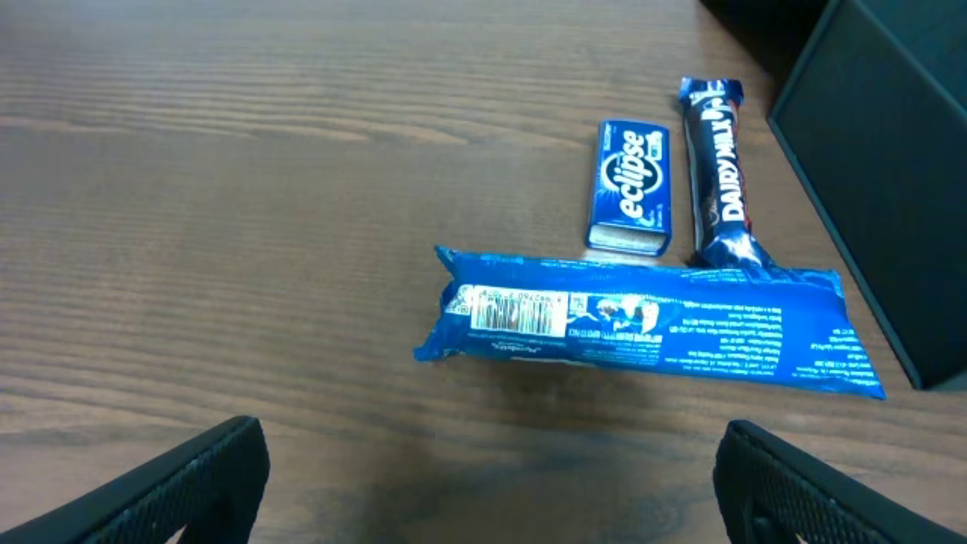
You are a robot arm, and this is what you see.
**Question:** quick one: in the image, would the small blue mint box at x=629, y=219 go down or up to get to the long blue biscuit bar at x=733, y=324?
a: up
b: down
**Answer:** b

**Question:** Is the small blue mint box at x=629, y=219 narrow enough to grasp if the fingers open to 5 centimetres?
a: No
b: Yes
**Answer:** b

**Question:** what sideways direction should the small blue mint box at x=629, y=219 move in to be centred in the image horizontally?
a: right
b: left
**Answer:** b

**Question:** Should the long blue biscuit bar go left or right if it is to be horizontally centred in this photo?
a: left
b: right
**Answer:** a

